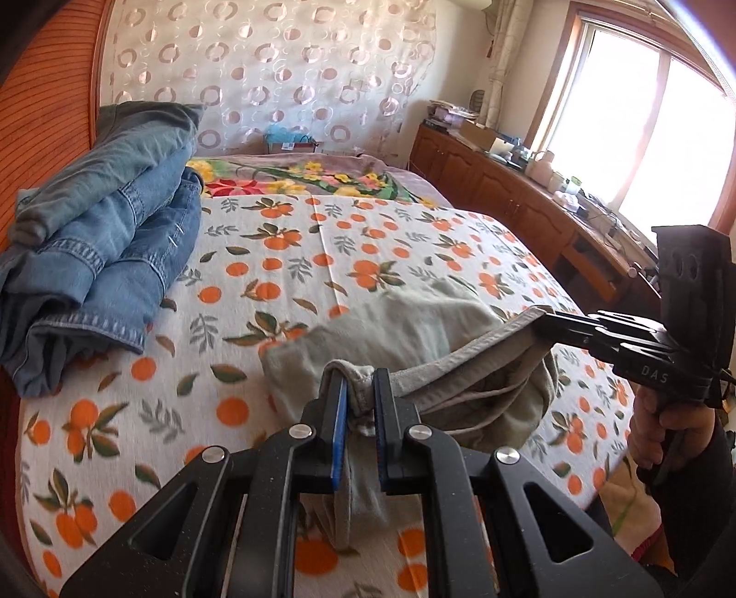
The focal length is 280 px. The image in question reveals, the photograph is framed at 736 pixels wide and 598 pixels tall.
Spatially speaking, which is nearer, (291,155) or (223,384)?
(223,384)

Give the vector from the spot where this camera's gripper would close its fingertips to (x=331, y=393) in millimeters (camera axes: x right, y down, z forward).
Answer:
(-10, -4, -30)

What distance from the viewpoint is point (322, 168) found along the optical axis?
1078 mm

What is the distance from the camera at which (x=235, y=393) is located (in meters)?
0.156

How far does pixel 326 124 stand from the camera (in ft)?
5.170

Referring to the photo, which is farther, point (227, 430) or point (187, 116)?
point (187, 116)

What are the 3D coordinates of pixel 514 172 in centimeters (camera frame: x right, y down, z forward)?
(84.7, -75.8, 127.2)

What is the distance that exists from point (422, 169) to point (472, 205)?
0.557 meters

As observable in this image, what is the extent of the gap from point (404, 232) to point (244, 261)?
0.193 metres

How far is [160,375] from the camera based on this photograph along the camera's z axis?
147mm

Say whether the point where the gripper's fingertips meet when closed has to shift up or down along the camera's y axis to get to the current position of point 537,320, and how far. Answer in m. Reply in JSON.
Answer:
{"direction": "up", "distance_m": 0.028}

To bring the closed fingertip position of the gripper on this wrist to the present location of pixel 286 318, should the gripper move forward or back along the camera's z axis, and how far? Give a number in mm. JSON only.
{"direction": "forward", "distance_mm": 75}

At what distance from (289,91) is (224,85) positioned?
410 millimetres

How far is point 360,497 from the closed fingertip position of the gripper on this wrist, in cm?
6.0

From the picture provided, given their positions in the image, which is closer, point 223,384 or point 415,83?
point 223,384

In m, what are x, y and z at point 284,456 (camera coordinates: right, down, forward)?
(-0.020, 0.038, 0.065)

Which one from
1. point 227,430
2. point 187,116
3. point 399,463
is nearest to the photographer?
point 399,463

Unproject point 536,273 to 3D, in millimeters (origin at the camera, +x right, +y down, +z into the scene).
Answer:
(270, -56, 374)

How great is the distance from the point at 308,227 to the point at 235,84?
65.04 inches

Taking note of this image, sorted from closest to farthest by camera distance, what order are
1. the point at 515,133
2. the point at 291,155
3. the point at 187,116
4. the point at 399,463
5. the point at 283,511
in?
the point at 283,511 < the point at 399,463 < the point at 187,116 < the point at 291,155 < the point at 515,133

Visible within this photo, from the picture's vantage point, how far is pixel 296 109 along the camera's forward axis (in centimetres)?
143.5

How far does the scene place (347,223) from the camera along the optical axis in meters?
0.322

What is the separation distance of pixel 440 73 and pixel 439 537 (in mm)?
2334

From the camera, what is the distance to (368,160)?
3.987ft

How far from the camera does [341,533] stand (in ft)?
0.355

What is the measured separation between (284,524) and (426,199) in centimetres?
123.3

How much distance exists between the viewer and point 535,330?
0.160 m
